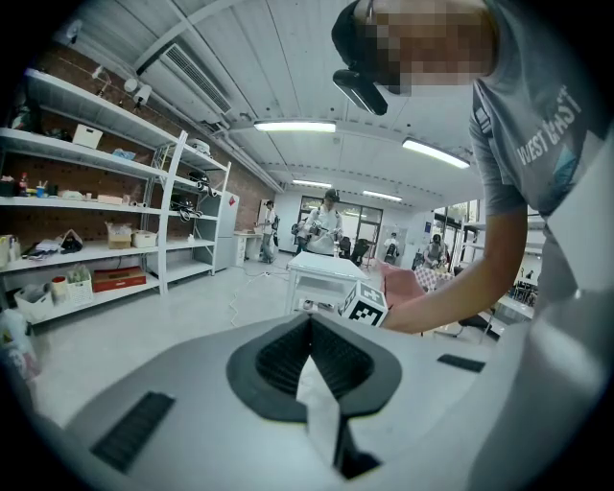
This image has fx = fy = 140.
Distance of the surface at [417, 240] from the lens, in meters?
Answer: Approximately 4.521 m.
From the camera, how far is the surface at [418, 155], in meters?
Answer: Approximately 2.077 m.
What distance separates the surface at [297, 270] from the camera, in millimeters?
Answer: Approximately 1017 mm.
